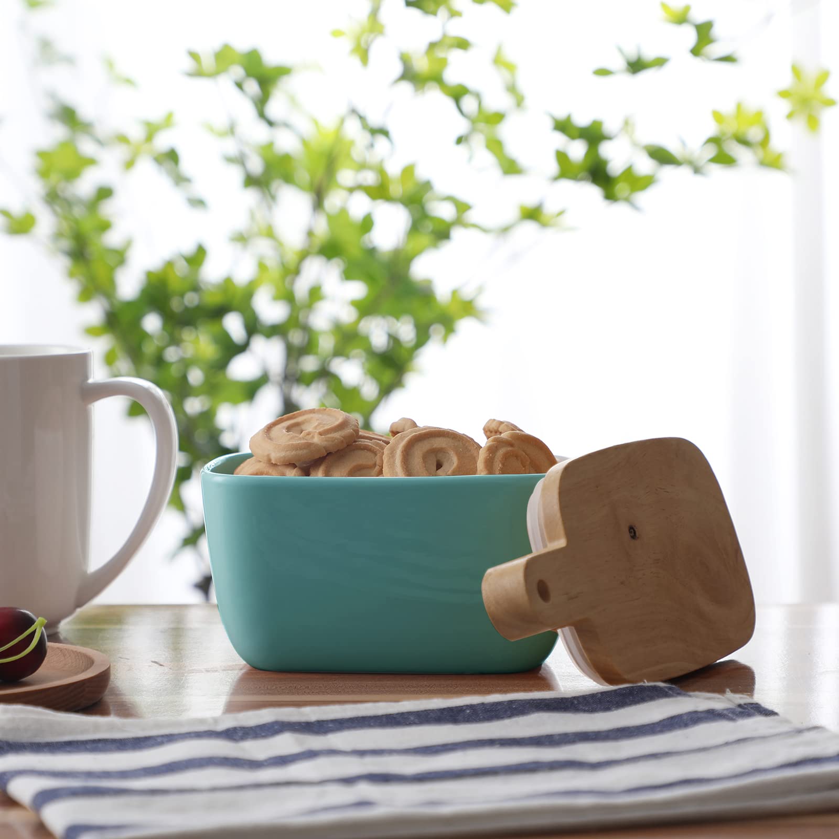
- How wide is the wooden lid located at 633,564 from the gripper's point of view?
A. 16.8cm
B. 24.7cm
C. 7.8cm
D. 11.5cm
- D
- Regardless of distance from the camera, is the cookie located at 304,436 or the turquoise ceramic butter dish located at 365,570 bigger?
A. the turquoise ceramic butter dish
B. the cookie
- A
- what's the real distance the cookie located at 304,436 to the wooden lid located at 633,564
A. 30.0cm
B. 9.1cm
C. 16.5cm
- C
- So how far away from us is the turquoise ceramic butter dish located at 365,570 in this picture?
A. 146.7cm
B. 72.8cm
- B
